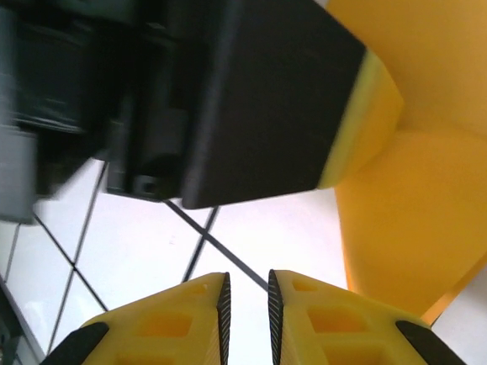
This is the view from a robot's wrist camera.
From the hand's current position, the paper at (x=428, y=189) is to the right.
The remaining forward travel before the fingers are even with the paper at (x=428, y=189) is 3 centimetres.
